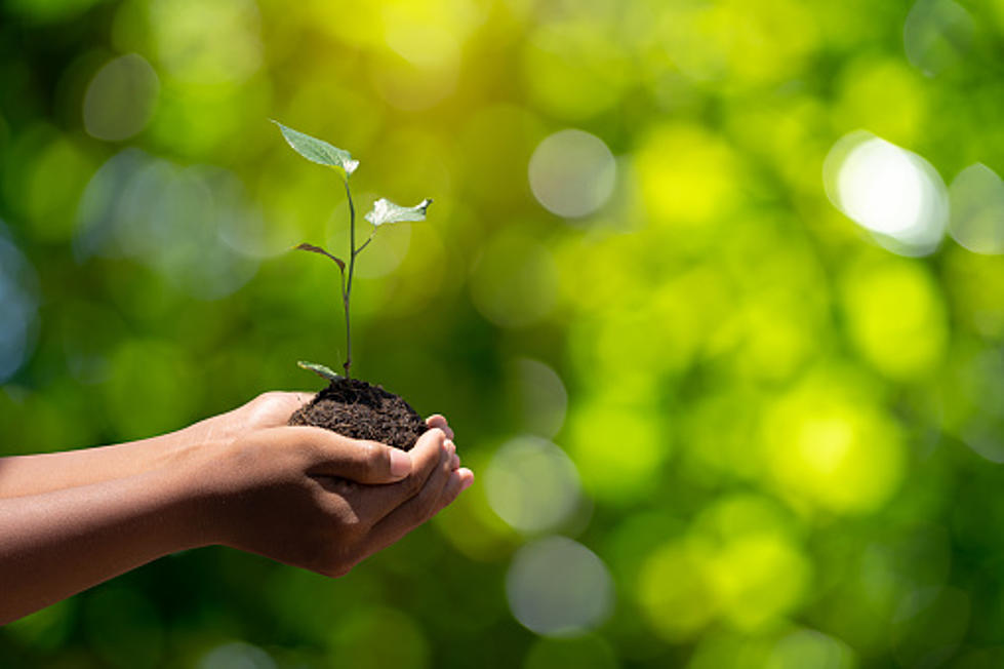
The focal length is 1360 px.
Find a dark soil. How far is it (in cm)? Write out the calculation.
Pixel: (363, 414)
Endpoints: (300, 407), (428, 427)
Span in the image = sqrt((428 - 300)**2 + (427 - 407)**2) = 130 px
Physical span ~ 7.5 cm
Depth = focal length * physical span / span in the image = 1360 * 7.5 / 130 = 78.5 cm
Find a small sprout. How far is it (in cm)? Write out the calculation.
Pixel: (374, 217)
Endpoints: (339, 149), (350, 377)
Span in the image = sqrt((350 - 339)**2 + (377 - 149)**2) = 228 px
Physical span ~ 13.2 cm
Depth = focal length * physical span / span in the image = 1360 * 13.2 / 228 = 78.7 cm
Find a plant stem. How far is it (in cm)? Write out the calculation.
Pixel: (348, 285)
Endpoints: (346, 378), (348, 181)
Span in the image = sqrt((348 - 346)**2 + (378 - 181)**2) = 197 px
Physical span ~ 11.9 cm
Depth = focal length * physical span / span in the image = 1360 * 11.9 / 197 = 82.2 cm
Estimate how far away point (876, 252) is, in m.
1.031
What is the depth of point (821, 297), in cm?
103.3
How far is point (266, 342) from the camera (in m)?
1.064
